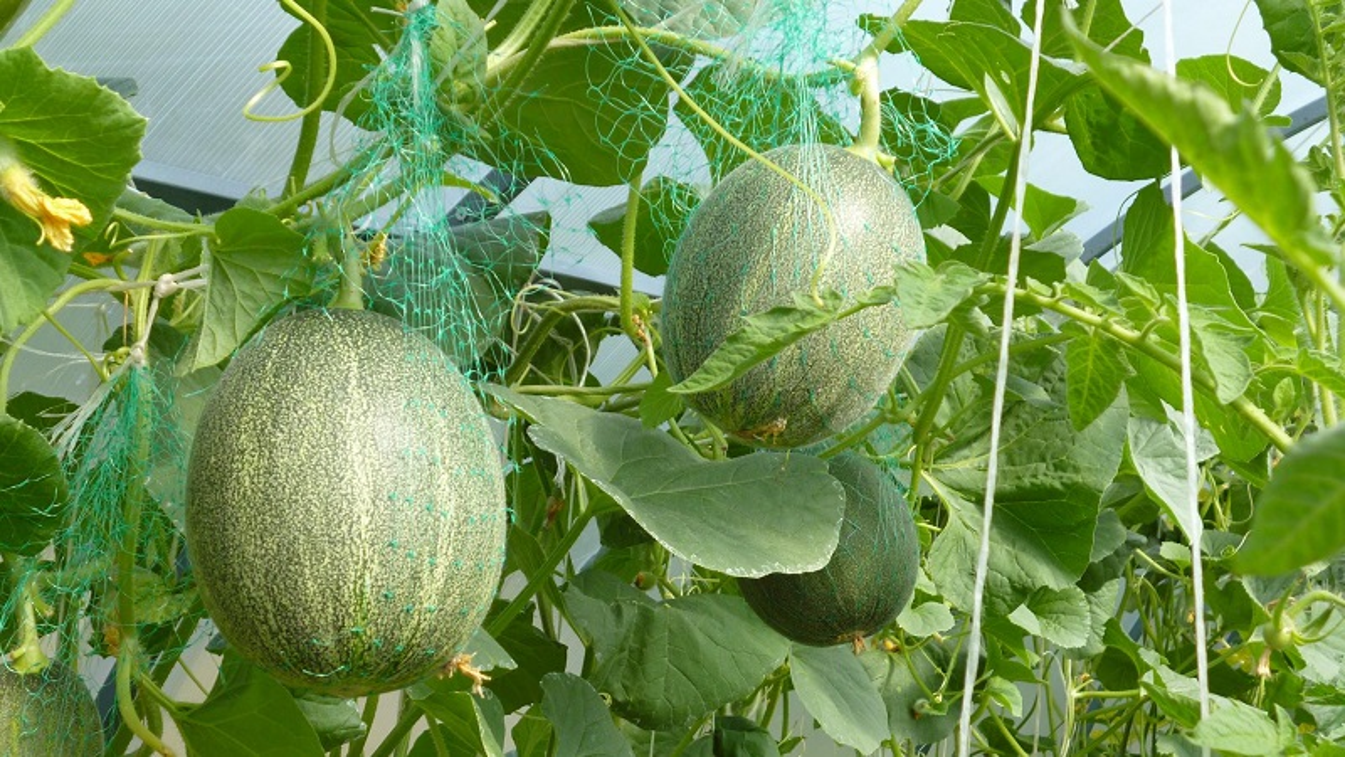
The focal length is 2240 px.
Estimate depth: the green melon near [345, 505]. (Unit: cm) Estimated at 94.7 cm.
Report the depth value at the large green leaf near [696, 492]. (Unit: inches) That's 45.2 in.
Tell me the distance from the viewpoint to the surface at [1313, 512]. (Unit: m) Roughly 0.620 m from the viewpoint.
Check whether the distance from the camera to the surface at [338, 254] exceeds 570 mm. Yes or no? yes
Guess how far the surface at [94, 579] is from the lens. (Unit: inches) That's 47.7 in.
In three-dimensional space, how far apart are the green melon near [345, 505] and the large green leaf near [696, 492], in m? Roughly 0.252 m.
